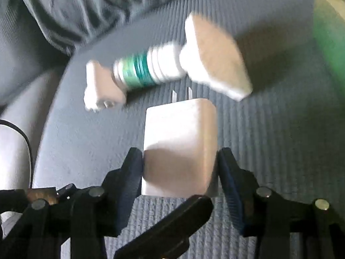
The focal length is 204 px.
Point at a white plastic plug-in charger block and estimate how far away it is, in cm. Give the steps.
Pixel: (181, 147)
Edge pixels: (143, 148), (218, 148)
Size in pixels = 218 − 143 = 75 px
Real size ≈ 3.9 cm
Depth = focal length × real size / size in pixels = 204 × 3.9 / 75 = 10.6 cm
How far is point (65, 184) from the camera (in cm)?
22.0
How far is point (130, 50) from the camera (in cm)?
29.7
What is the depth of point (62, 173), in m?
0.233
